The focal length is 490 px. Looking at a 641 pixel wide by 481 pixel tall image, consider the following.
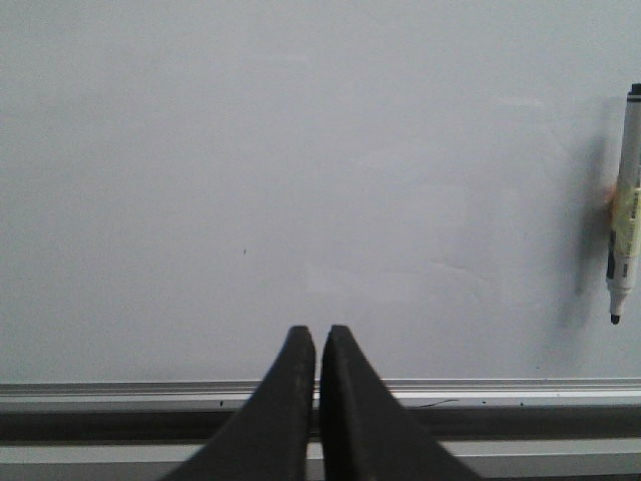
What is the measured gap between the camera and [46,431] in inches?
12.38

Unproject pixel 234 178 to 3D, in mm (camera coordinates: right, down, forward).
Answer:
(-47, -23, 266)

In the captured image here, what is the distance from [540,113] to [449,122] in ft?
0.162

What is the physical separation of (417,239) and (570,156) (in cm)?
9.5

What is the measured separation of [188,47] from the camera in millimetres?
247

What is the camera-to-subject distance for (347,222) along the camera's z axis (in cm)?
27.8

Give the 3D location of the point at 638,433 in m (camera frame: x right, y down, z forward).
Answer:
(0.221, 0.148, 0.346)

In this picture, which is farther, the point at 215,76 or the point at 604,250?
the point at 604,250

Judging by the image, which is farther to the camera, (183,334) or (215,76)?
(183,334)

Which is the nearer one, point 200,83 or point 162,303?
point 200,83

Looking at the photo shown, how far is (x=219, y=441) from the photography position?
68 mm

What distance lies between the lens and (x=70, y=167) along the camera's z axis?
0.260m

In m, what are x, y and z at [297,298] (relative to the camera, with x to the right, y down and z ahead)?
(-0.014, 0.045, 0.290)

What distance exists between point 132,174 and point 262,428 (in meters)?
0.219

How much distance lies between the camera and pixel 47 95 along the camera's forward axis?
0.249m

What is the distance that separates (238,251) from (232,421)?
207 mm

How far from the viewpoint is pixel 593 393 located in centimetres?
32.2

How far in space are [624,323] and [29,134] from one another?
35.7cm

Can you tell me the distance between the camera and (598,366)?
1.039ft

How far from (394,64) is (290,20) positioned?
2.23 inches

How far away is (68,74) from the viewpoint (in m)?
0.247
